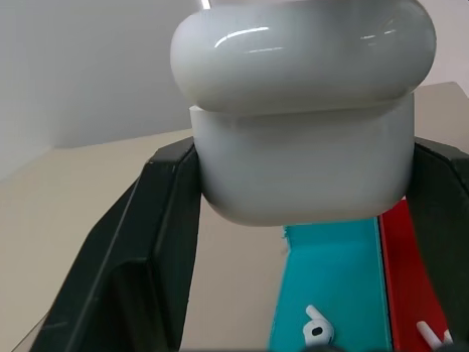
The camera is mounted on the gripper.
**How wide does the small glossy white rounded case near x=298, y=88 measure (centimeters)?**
4.7

